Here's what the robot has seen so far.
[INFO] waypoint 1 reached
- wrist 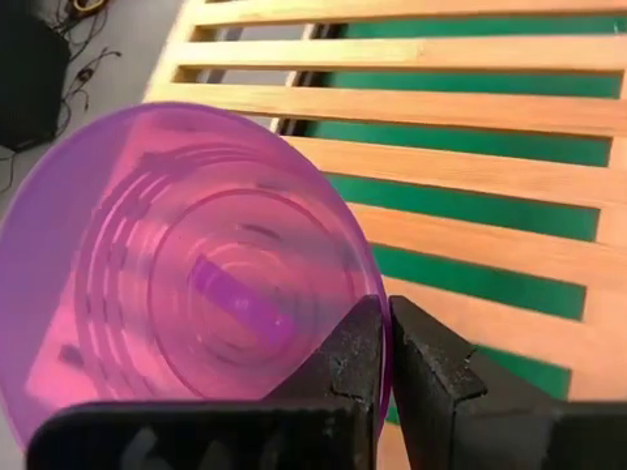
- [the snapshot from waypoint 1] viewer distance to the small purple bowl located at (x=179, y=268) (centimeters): 15.0
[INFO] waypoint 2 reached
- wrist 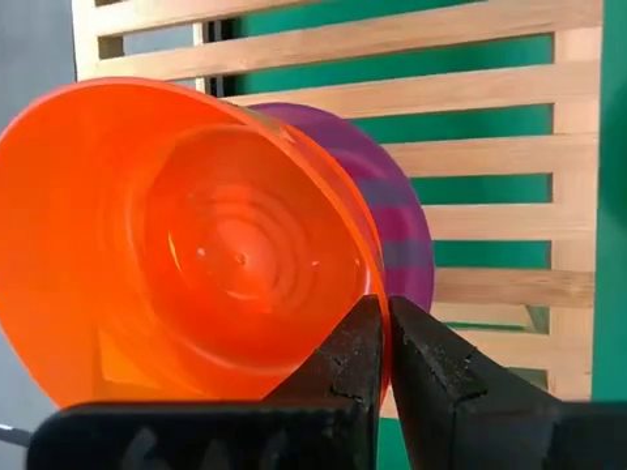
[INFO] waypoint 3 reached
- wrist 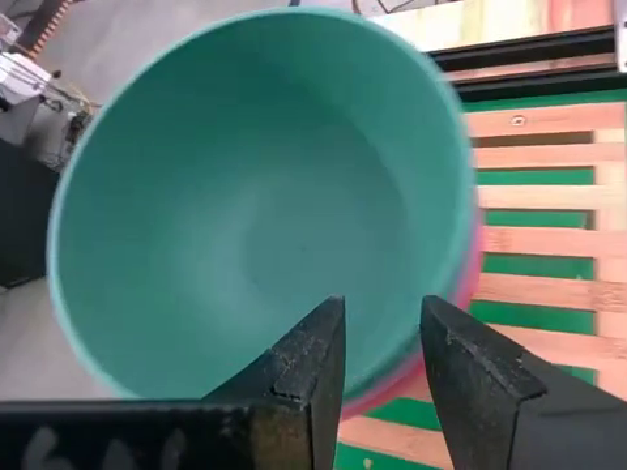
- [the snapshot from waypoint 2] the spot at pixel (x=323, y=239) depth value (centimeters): 14.2
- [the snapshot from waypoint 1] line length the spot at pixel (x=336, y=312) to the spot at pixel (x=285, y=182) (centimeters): 4.3
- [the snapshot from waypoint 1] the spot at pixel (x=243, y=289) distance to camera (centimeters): 14.4
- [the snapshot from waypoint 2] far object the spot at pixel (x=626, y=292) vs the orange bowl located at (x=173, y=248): spot at pixel (x=626, y=292)
